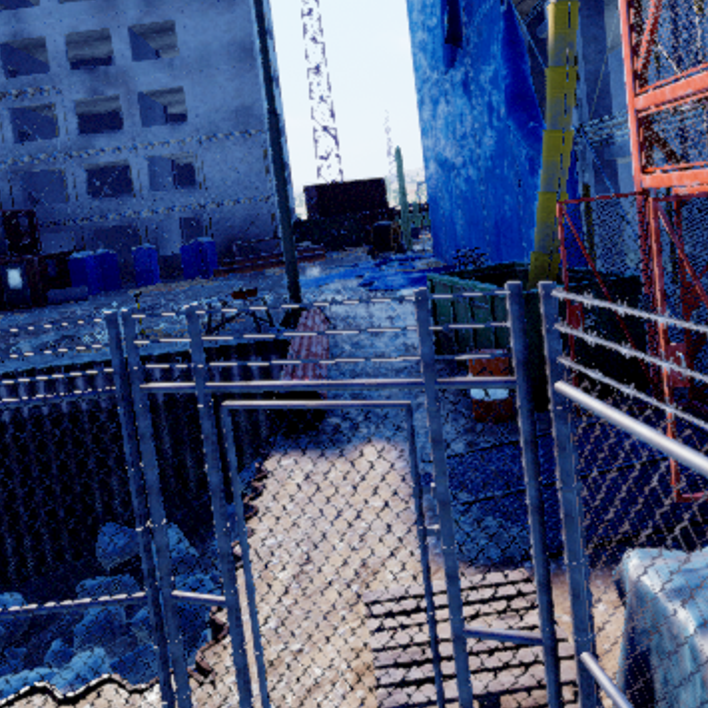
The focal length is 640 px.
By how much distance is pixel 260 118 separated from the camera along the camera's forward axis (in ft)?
123

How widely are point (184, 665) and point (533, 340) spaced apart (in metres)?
6.48

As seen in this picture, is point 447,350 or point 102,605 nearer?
point 102,605

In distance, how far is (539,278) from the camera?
10480 millimetres

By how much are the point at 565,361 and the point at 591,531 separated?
12.7 ft

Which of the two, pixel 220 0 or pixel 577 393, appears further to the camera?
pixel 220 0

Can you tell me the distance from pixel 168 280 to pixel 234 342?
23944mm

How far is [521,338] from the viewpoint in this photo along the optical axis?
2.62 meters

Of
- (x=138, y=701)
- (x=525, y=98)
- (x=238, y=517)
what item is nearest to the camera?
(x=238, y=517)

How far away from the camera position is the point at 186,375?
16.6 metres

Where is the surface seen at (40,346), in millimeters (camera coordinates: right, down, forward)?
(-9643, -352, 19471)

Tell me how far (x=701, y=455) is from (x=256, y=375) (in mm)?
15124

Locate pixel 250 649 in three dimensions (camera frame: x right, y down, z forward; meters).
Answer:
(-0.78, 2.13, 5.09)

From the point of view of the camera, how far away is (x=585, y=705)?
9.51 feet

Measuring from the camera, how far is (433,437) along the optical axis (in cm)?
285

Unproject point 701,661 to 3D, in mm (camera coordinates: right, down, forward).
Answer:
(1559, 1346, 3192)

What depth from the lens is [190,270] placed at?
3615cm

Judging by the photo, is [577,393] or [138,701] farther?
[138,701]

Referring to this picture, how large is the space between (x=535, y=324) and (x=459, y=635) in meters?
6.37

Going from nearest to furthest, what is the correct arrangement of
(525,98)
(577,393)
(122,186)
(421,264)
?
(577,393) → (525,98) → (421,264) → (122,186)

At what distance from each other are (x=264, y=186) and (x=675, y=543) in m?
35.7

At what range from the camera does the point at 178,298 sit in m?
28.9

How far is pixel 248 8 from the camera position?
1411 inches
